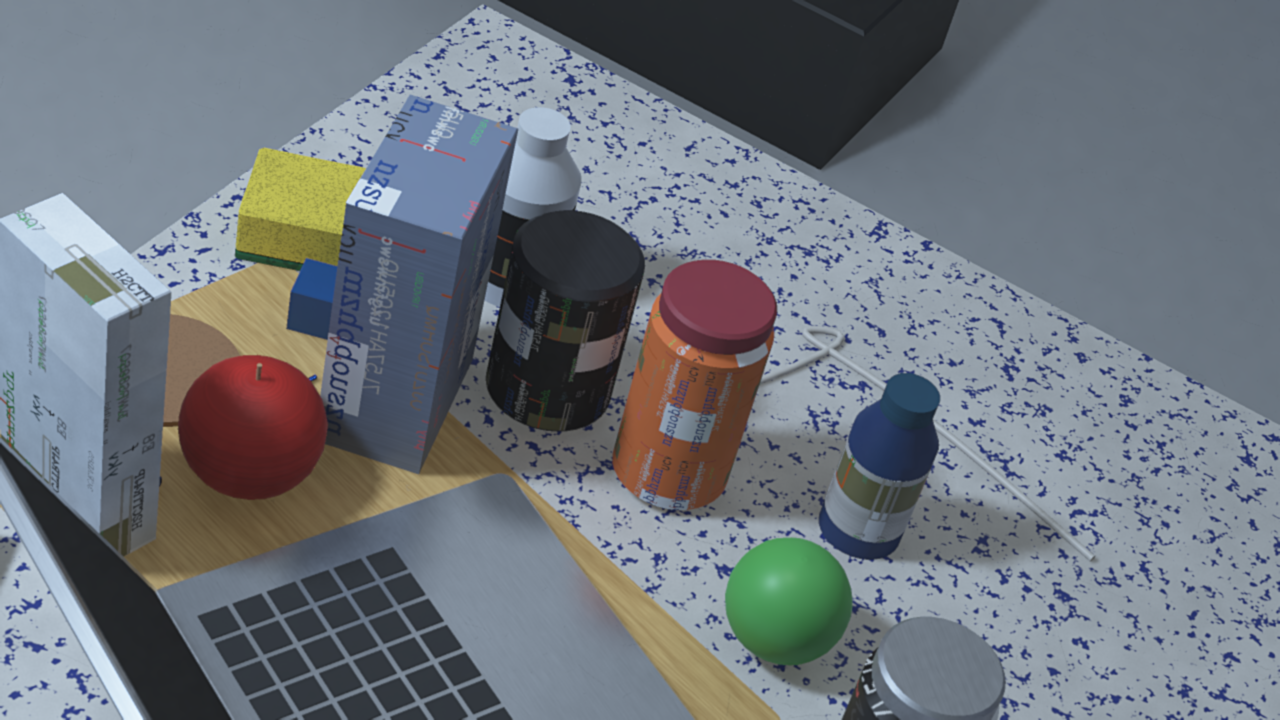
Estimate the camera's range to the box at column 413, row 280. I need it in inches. About 42.8 inches.
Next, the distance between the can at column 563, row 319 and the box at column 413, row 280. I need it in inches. About 4.1 inches.
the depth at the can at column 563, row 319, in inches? About 45.7 inches.
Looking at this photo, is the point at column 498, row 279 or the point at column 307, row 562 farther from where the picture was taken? The point at column 498, row 279.
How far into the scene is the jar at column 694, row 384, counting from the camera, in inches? About 44.3 inches.
